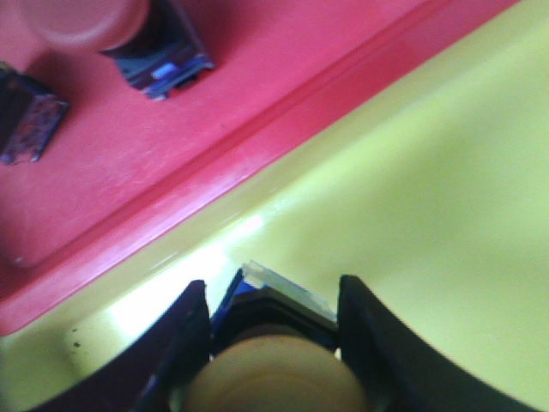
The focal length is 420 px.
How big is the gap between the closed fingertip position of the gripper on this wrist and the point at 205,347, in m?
0.03

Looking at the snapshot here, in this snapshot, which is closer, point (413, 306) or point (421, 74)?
point (421, 74)

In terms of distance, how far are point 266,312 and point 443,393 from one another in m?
0.05

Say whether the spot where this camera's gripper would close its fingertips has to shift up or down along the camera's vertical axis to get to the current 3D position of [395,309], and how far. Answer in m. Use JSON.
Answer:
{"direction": "down", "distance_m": 0.019}

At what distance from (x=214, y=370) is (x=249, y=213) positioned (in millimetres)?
117

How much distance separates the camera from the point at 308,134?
6.36 inches

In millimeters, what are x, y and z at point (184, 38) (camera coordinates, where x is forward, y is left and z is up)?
(159, 33, 59)

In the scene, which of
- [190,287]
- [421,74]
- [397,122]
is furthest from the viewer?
[397,122]

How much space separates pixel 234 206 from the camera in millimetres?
184

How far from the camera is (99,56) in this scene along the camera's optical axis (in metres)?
0.20

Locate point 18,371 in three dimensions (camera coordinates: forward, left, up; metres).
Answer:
(0.188, 0.112, -0.077)

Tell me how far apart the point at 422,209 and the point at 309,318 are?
0.10 meters

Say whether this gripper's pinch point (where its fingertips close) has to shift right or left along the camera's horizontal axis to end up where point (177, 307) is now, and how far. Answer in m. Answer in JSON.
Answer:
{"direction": "left", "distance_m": 0.024}

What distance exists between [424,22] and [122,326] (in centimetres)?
18.7

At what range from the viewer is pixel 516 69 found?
0.18 meters

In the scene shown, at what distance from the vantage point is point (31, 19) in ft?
0.41

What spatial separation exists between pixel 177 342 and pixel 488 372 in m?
0.16

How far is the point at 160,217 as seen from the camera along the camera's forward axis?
0.557 feet

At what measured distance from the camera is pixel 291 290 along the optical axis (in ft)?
0.42

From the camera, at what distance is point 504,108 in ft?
0.60

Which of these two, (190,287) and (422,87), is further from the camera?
(422,87)

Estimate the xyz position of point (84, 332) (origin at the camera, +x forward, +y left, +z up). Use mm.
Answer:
(208, 91, -67)

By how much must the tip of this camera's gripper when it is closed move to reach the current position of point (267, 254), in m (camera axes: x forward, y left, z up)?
(0.081, 0.005, 0.005)

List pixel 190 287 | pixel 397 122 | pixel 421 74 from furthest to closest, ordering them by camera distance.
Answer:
pixel 397 122 > pixel 421 74 > pixel 190 287

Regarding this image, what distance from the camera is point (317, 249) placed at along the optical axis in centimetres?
19.5

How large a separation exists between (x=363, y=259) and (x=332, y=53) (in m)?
0.09
